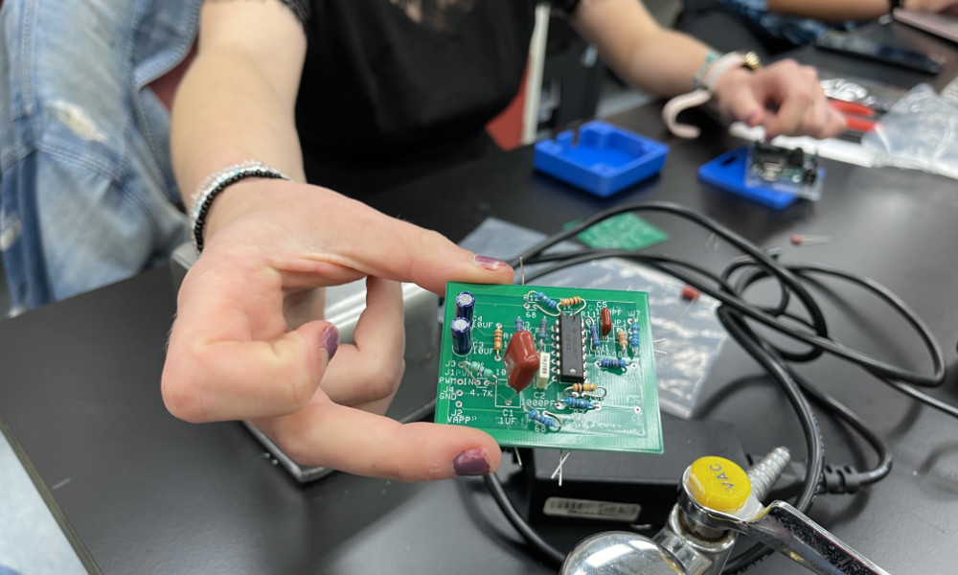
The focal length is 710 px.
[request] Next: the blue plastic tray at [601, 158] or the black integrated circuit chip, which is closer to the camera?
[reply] black integrated circuit chip
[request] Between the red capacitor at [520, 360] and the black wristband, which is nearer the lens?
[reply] red capacitor
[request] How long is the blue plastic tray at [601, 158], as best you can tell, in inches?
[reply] 3
